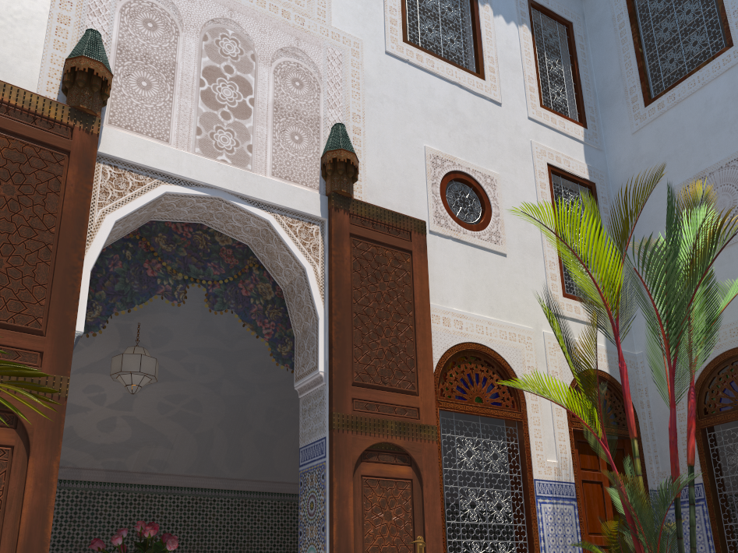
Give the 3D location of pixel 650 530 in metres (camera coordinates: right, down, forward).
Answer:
(1.18, 1.06, 2.73)

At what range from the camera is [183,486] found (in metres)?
4.81

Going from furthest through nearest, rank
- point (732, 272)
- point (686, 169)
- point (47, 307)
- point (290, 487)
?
point (290, 487)
point (686, 169)
point (732, 272)
point (47, 307)

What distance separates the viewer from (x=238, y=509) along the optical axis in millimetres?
4946

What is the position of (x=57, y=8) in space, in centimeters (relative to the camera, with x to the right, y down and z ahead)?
(-134, -113, 314)

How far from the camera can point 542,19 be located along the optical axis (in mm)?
5335

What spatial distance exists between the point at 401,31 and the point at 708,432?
3.01 meters

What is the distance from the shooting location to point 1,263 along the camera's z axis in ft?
8.16

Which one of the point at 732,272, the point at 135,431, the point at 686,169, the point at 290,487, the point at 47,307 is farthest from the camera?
the point at 290,487

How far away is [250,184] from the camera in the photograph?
329cm

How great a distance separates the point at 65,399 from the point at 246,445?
291cm

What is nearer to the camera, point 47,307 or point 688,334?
point 47,307

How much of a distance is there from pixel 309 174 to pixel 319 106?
44 centimetres

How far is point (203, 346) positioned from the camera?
534 cm

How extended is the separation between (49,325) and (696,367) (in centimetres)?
281

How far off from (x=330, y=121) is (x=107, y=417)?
2.63m

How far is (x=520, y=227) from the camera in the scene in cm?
427

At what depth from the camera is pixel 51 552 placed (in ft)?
13.8

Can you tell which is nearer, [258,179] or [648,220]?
[258,179]

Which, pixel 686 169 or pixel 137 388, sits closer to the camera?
pixel 137 388

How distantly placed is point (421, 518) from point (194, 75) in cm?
233

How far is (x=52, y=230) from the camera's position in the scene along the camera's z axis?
265cm

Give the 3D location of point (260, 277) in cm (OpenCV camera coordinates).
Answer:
(-54, 1, 347)
